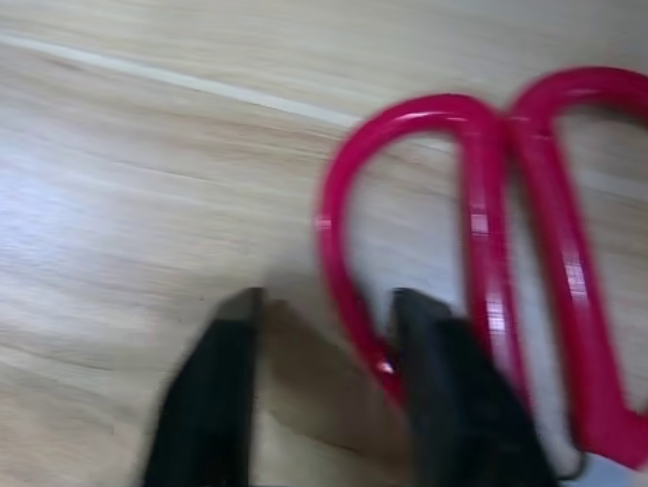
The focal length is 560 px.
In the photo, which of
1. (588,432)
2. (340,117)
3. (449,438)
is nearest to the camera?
(449,438)

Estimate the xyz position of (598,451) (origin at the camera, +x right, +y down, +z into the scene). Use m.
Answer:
(0.057, 0.043, 0.115)

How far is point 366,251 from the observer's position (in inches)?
5.08

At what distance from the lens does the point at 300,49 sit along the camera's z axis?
0.142m

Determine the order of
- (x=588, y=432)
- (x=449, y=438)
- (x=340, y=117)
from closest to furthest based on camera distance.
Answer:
(x=449, y=438) → (x=588, y=432) → (x=340, y=117)

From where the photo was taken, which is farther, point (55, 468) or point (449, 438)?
point (55, 468)

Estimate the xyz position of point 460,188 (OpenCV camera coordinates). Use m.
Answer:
(0.031, -0.013, 0.131)

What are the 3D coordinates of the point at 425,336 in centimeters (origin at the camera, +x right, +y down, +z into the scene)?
(1.8, 1.6, 9.7)

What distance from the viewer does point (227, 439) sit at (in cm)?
7.5

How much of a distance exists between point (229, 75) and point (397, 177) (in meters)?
0.050

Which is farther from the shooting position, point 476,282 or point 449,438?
point 476,282

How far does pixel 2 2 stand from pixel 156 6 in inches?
1.78

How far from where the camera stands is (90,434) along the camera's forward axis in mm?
124

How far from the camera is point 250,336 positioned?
0.317ft

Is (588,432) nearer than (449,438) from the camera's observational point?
No

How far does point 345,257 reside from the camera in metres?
0.128

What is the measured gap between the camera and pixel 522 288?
0.413 feet

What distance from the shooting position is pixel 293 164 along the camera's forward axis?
13.5cm

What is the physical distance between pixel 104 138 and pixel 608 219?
0.403ft

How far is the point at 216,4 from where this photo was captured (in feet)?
0.480

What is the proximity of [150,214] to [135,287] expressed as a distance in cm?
1.8

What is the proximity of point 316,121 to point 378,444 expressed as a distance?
0.254ft
